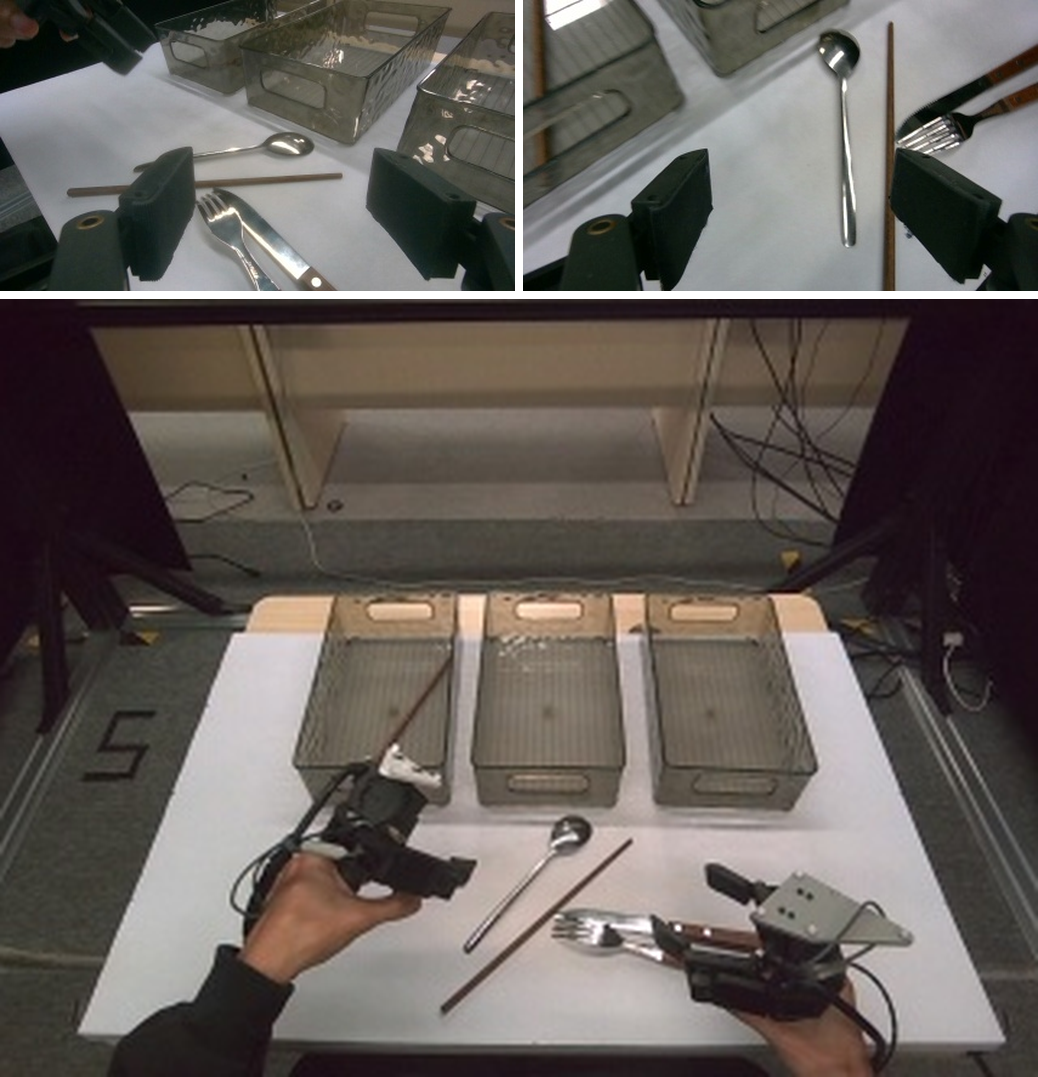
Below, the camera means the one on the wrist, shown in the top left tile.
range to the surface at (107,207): 23.4 centimetres.
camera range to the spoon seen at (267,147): 27.8 centimetres.
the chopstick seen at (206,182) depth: 24.7 centimetres.
